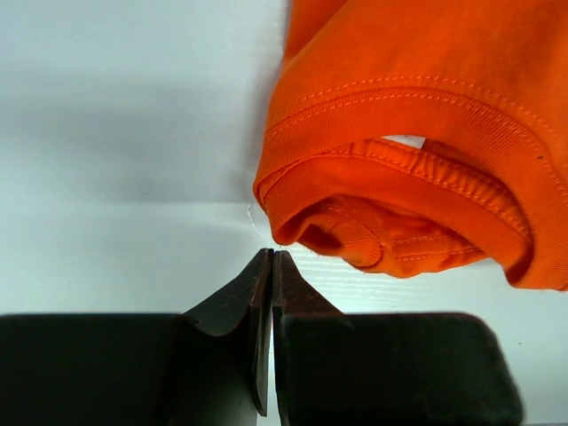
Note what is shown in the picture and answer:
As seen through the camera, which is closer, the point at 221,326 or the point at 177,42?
the point at 221,326

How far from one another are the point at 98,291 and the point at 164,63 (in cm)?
12.6

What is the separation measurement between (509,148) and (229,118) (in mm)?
113

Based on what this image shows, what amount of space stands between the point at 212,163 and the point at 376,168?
0.075 m

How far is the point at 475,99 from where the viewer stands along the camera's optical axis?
0.125 meters

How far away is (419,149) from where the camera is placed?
150mm

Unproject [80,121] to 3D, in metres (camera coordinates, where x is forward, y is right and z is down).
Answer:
(0.149, -0.089, -0.042)

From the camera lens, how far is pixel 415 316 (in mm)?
34

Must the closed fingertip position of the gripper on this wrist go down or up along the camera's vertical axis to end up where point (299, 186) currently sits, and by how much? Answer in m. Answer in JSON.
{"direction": "up", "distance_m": 0.029}

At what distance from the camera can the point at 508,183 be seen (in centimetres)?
13.5

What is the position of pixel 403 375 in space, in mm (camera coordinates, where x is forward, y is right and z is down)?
(30, 10, 14)

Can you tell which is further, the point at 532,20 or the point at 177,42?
the point at 177,42

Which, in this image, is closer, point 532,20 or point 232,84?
point 532,20

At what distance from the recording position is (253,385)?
8.1 cm

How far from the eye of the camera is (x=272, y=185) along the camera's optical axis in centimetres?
14.2

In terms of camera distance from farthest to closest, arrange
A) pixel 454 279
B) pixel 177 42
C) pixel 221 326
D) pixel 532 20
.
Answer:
pixel 454 279 → pixel 177 42 → pixel 532 20 → pixel 221 326

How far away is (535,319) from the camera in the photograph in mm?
233

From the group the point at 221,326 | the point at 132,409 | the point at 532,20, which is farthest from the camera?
the point at 532,20

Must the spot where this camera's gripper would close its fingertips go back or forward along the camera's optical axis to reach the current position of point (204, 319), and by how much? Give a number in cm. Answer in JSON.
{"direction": "back", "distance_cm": 7.4}

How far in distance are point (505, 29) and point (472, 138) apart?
0.121ft

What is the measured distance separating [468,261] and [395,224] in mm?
42

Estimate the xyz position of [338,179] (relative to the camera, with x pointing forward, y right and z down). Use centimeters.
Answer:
(14.5, 2.2, -1.6)

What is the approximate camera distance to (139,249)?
180 mm

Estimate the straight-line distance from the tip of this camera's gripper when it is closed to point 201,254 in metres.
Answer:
0.053

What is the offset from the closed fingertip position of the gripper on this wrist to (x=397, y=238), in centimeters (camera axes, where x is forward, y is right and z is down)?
(1.0, 5.7, -0.7)

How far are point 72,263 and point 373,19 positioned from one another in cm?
18.0

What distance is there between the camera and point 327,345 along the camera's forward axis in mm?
32
